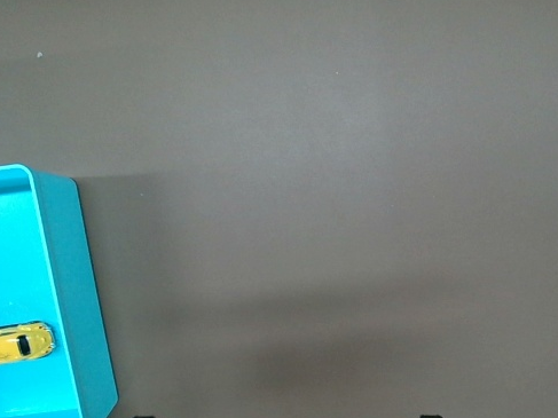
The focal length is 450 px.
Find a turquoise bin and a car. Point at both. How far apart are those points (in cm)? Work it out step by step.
Turquoise bin: pixel (73, 308), depth ≈ 49.6 cm
Car: pixel (8, 345), depth ≈ 53.8 cm
Offset across the image ≈ 11.6 cm
Depth offset = 53.8 - 49.6 = 4.2 cm
Straight-line distance = √(offset across the image² + depth offset²) = √(11.6² + 4.2²) = 12.3 cm
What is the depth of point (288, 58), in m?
0.529
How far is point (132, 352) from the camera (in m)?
0.583
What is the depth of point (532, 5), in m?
0.523
